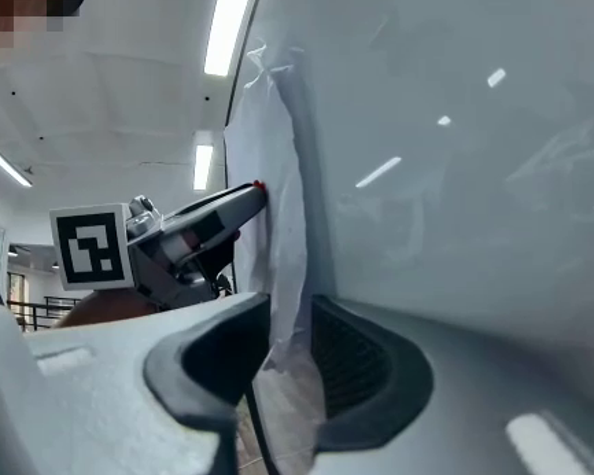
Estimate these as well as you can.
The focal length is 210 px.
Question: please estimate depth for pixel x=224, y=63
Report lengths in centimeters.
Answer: Estimated at 116.9 centimetres.

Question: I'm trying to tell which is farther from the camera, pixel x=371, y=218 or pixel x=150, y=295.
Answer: Pixel x=150, y=295 is further.

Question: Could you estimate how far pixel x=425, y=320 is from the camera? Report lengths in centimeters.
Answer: The depth is 6.7 centimetres.

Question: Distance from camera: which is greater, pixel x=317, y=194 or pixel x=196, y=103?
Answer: It would be pixel x=196, y=103.

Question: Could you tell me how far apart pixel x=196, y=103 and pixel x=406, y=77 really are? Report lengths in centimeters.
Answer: About 325.7 centimetres, straight-line.

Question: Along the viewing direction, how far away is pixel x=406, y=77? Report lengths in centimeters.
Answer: Depth: 5.3 centimetres.

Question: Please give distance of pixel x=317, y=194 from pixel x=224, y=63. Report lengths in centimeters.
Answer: I'd say 174.8 centimetres.

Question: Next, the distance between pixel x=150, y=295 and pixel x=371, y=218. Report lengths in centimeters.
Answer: Best guess: 18.8 centimetres.

